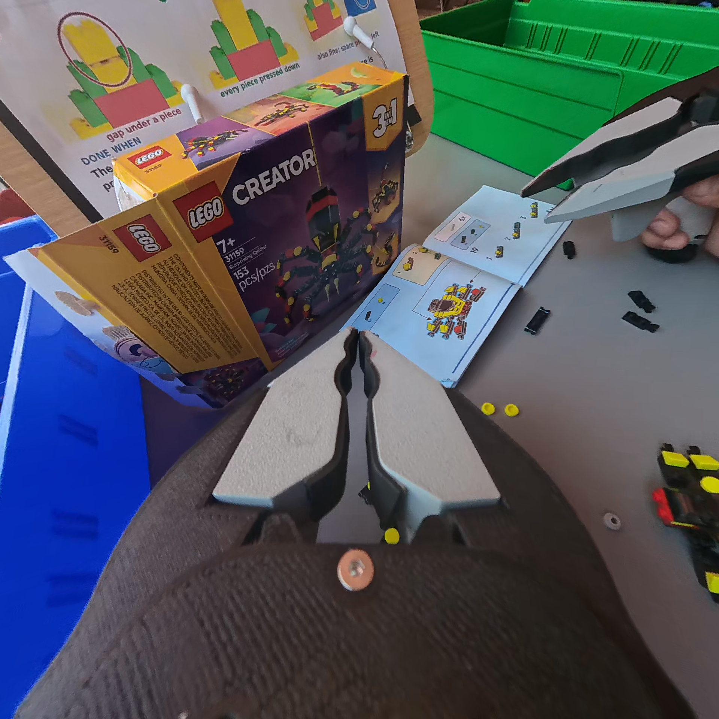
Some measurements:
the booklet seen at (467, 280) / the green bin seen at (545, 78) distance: 22.4 cm.
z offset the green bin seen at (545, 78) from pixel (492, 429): 20.5 cm.
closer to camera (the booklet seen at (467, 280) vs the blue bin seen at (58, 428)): The blue bin.
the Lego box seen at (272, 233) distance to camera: 16.6 cm.
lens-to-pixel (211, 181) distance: 13.1 cm.
